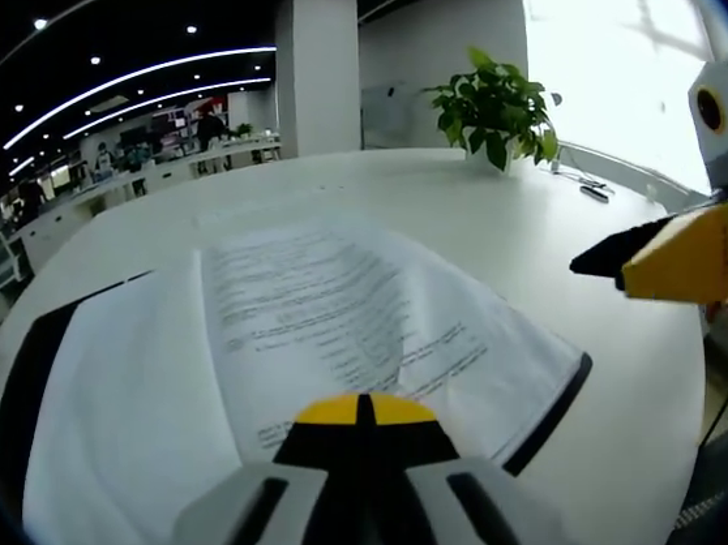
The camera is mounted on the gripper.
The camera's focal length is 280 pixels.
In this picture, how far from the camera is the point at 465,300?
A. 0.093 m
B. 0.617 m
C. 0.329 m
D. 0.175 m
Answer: D
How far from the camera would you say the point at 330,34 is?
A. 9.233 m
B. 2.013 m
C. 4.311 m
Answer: B
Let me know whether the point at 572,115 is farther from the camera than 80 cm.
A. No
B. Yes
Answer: B
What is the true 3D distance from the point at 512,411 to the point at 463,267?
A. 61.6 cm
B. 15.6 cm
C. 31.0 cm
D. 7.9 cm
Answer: B
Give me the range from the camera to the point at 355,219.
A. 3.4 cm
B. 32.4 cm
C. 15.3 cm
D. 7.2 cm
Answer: B
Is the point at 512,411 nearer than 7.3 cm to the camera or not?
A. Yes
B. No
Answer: B
